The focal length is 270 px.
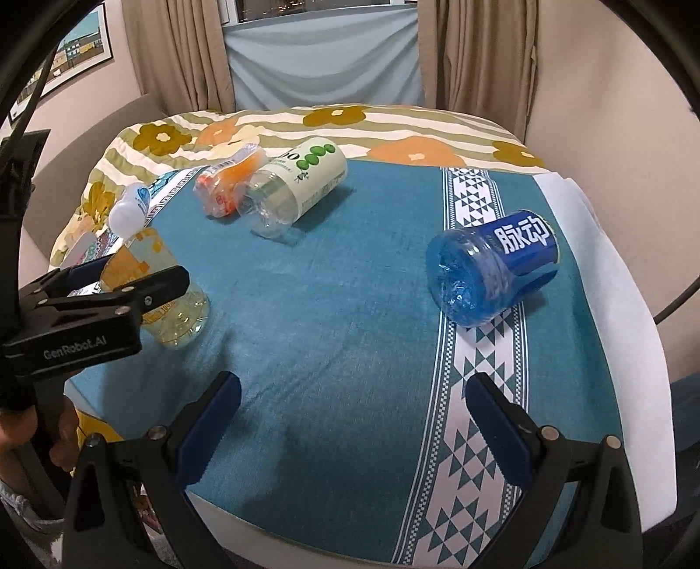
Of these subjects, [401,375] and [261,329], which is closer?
[401,375]

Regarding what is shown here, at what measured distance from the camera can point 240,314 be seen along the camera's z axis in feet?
0.648

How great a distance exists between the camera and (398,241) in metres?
0.231

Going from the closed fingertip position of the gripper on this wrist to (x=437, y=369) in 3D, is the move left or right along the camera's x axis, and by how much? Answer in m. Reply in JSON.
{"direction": "right", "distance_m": 0.054}

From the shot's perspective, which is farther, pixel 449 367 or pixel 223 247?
pixel 223 247

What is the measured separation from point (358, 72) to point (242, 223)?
4.546ft

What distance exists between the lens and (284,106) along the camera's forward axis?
1259 mm

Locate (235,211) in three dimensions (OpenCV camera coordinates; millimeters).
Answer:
(-133, -100, 279)

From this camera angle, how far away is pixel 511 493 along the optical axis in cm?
10.9

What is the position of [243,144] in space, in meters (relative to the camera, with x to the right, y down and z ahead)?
(-0.406, -0.580, 0.834)

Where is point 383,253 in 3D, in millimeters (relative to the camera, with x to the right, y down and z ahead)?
(27, -38, 224)

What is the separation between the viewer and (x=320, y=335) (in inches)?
7.22

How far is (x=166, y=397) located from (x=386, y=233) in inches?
9.11

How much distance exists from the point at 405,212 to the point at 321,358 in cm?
16.5

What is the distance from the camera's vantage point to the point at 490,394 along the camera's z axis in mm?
87

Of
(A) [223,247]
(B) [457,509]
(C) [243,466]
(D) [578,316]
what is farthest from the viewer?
(A) [223,247]

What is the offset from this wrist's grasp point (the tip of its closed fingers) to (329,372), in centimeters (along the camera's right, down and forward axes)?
(-1.5, 1.1, 3.8)

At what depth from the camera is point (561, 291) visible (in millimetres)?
186

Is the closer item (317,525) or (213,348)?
(317,525)

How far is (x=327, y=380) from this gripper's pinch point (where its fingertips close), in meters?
0.042

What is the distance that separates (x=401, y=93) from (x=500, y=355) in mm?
1515

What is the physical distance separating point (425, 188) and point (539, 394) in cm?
23.8

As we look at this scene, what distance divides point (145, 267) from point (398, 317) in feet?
0.583

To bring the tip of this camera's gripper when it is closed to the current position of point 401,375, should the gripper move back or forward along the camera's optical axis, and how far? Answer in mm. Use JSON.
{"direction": "forward", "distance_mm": 34}

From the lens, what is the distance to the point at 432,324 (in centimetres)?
18.2

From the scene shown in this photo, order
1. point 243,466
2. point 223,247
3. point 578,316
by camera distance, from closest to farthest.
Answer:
point 243,466, point 578,316, point 223,247

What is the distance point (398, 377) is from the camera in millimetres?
162
